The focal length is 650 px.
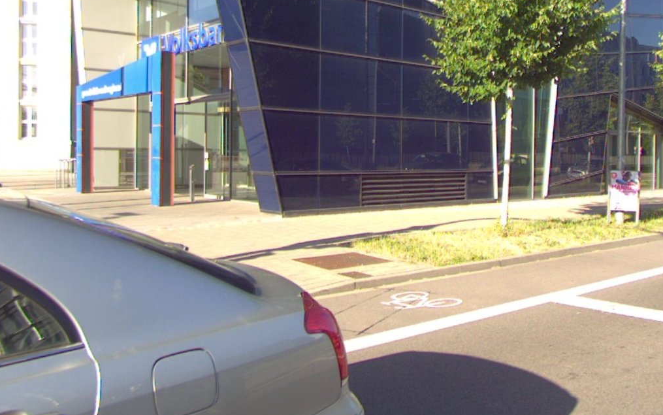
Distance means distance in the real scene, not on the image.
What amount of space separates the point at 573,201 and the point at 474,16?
32.5 ft

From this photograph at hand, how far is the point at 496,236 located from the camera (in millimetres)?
11673

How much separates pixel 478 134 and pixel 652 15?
11917 millimetres

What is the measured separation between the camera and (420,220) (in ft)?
45.3

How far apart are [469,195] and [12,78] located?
30.5m

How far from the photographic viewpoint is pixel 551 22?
11.2 m

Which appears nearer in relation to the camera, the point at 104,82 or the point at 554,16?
the point at 554,16

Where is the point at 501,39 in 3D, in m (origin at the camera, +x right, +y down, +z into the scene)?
(2.79, -2.64, 10.46)

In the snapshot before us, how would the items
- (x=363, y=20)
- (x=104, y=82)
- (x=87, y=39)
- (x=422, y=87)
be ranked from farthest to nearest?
(x=87, y=39) → (x=104, y=82) → (x=422, y=87) → (x=363, y=20)

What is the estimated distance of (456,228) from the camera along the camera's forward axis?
509 inches

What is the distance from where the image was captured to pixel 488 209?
1633 centimetres

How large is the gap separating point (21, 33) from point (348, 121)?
33.9 metres

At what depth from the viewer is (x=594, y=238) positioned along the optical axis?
39.6ft

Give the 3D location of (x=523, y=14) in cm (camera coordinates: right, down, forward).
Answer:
(305, -294, 1013)

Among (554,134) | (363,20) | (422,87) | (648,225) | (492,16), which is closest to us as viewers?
(492,16)

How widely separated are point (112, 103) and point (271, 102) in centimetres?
1139

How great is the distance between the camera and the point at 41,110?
124ft

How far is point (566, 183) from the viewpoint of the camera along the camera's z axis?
21529mm

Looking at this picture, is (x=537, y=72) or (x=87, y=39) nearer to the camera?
(x=537, y=72)

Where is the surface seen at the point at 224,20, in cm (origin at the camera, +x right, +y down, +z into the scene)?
(-232, -388, 1375)

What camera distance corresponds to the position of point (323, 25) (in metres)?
14.5

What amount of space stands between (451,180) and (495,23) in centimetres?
777

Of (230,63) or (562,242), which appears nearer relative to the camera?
(562,242)
